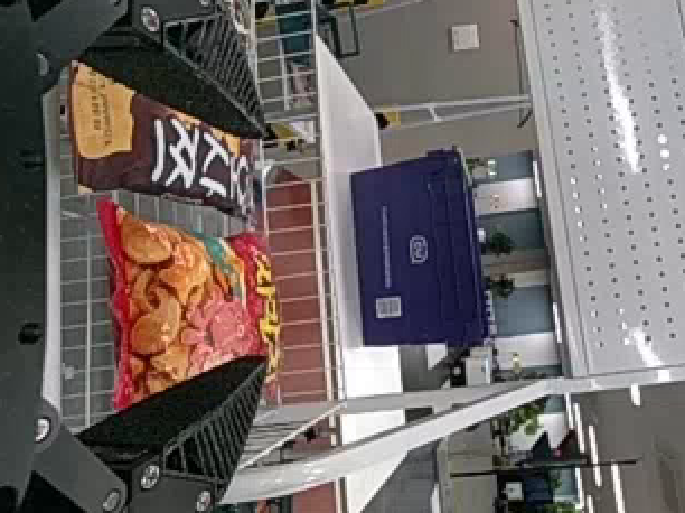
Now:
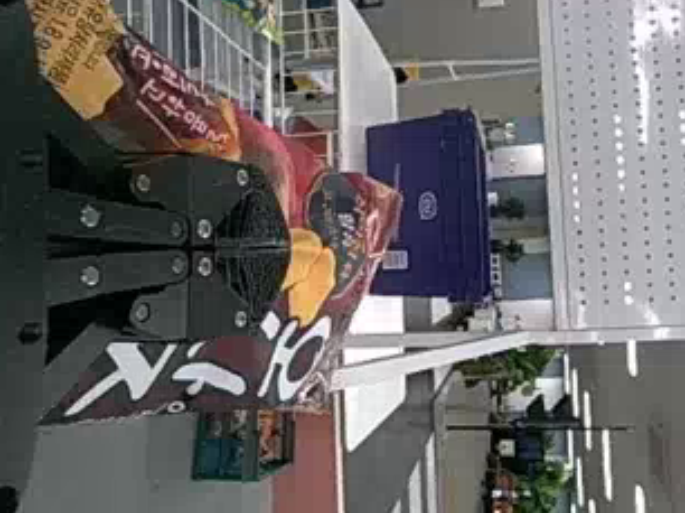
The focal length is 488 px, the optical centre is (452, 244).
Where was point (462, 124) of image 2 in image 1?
[447, 164]
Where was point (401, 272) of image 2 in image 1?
[395, 319]
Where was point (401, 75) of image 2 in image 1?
[383, 120]
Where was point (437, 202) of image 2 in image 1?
[428, 245]
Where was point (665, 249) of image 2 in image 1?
[682, 280]
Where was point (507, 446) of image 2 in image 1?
[514, 490]
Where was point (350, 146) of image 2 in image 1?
[335, 194]
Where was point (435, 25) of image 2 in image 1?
[412, 70]
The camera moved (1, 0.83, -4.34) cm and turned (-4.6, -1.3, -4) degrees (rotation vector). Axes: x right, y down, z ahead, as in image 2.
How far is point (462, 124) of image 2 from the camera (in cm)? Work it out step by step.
Match in image 1: (447, 164)
Lens distortion: small
Corrected for the turn = (447, 164) rotated by (4.6, 1.3, 4) degrees = (465, 123)
Shift in x = 465 − 462 = 3 px, too small to triangulate
Estimated depth ≈ 136.4 cm
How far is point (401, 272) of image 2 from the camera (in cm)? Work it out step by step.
Match in image 1: (395, 319)
Lens distortion: small
Corrected for the turn = (395, 319) rotated by (4.6, 1.3, 4) degrees = (403, 275)
Shift in y = 275 − 272 = 3 px, too small to triangulate
Estimated depth ≈ 136.7 cm
